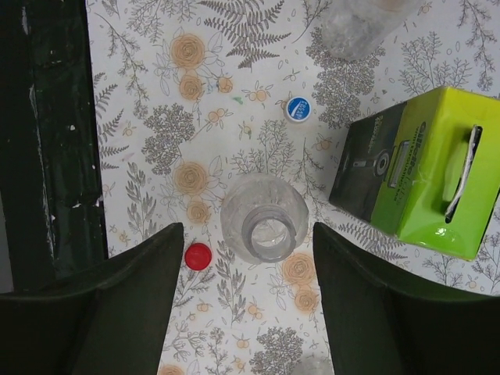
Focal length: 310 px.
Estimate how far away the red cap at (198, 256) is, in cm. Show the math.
True size: about 3.2 cm
Endpoints: (198, 243), (198, 270)
Size in pixels = 270 - 243 = 27 px
Distance from the camera = focal length * true size / size in pixels = 310 * 3.2 / 27 = 36.7 cm
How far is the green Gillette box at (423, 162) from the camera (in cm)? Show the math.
True size: about 9.4 cm
Endpoints: (401, 240), (445, 87)
Size in pixels = sqrt((445 - 401)^2 + (240 - 87)^2) = 159 px
Distance from the camera = focal length * true size / size in pixels = 310 * 9.4 / 159 = 18.3 cm
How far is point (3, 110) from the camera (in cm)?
36.0
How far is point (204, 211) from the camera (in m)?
0.371
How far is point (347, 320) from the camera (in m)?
0.094
